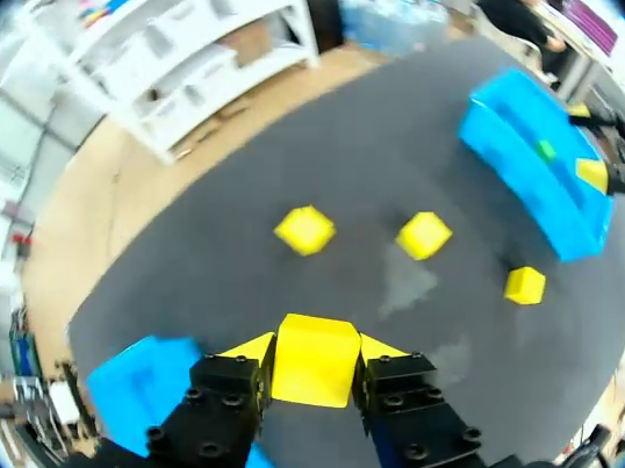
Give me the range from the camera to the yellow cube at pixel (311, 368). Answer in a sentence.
The range from the camera to the yellow cube at pixel (311, 368) is 9 cm.

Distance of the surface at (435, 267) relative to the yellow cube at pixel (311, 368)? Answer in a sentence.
The 3D distance between the yellow cube at pixel (311, 368) and the surface at (435, 267) comes to 18 cm.

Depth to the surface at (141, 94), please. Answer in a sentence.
Seen from the camera, the surface at (141, 94) lies at a depth of 85 cm.

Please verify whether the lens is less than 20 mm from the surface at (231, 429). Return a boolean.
false

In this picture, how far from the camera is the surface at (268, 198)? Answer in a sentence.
The surface at (268, 198) sits 27 cm from the camera.

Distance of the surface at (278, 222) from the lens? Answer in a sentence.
The camera sees the surface at (278, 222) at a depth of 26 cm.

